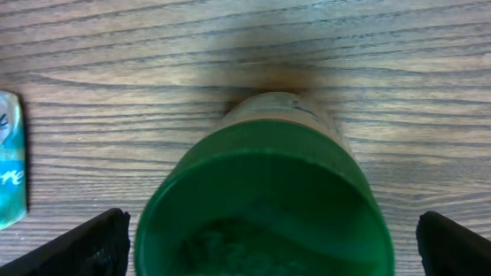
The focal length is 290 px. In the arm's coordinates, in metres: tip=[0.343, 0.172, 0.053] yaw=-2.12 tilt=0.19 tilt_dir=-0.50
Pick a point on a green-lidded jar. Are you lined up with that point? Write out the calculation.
Green-lidded jar: pixel (262, 210)
Going straight down, the gripper lands at: (281, 158)
Offset right in the image ≈ -0.004 m
Offset up in the image ≈ 0.020 m (measured parallel to the ground, though from here the point appears below the landing spot)
Image right, in the arm's axes = (cos(yaw), sin(yaw)) = (cos(-2.12), sin(-2.12)) = (-0.522, -0.853)
Image up, in the arm's axes = (-sin(yaw), cos(yaw)) = (0.853, -0.522)
Move = offset right × image right + offset up × image up = -0.004 × (-0.522, -0.853) + 0.020 × (0.853, -0.522) = (0.019, -0.007) m
Target = tip + move = (0.343, 0.172) + (0.019, -0.007) = (0.362, 0.165) m
Length of the move = √(0.019² + (-0.007)²) = 0.02025 m
Lined up (within 0.02 m)? 0.02025 ≥ 0.02, so no
